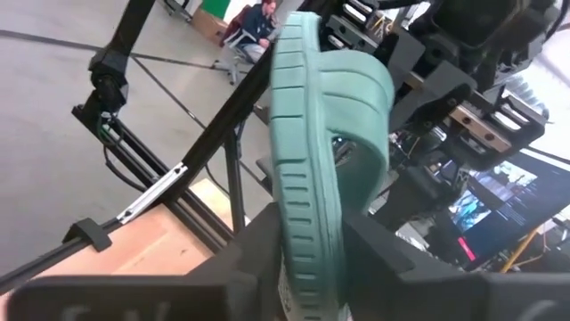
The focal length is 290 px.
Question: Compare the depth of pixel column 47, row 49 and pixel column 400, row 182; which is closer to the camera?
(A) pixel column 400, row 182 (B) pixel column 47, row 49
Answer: A

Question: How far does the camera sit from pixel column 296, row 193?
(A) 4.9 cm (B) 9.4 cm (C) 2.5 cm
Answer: B

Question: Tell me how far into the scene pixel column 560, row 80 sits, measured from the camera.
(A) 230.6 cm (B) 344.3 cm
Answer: B

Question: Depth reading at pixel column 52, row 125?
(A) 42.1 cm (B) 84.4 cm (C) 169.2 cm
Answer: C

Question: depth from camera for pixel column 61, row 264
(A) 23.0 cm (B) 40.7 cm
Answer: B

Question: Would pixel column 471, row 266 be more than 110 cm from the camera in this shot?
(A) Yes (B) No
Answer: B

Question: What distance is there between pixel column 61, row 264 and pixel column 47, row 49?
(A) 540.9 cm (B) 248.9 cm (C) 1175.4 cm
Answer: B

